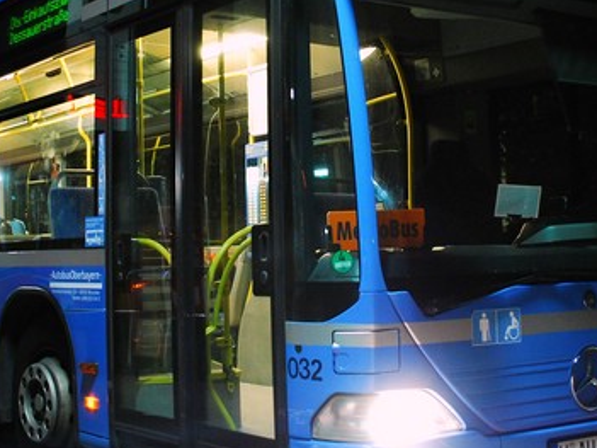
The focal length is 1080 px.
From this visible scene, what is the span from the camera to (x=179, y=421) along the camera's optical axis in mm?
5726

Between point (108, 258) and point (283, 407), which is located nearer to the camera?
point (283, 407)

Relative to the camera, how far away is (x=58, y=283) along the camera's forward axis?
22.6 ft

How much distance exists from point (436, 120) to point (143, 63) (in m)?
1.87

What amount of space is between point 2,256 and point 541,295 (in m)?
4.10

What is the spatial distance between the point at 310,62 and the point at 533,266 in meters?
1.40

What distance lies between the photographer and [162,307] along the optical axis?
5935 mm

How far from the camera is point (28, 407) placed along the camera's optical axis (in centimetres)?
730

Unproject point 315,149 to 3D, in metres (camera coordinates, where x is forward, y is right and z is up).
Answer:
(4.83, 0.07, 0.33)

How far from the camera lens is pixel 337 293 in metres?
4.69

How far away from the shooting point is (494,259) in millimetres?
4971

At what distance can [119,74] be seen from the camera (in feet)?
20.9

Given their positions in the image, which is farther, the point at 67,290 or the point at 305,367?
the point at 67,290

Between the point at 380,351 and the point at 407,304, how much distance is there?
24 cm

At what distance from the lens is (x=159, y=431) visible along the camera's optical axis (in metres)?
5.93

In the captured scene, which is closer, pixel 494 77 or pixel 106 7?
pixel 494 77

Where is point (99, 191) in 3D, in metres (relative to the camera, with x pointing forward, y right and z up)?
(6.47, -1.20, 0.19)

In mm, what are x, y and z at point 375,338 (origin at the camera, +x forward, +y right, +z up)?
(4581, 317, -474)

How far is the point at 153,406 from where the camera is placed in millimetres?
6024

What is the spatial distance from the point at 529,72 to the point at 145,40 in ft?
7.19

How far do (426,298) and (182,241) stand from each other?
1.55m
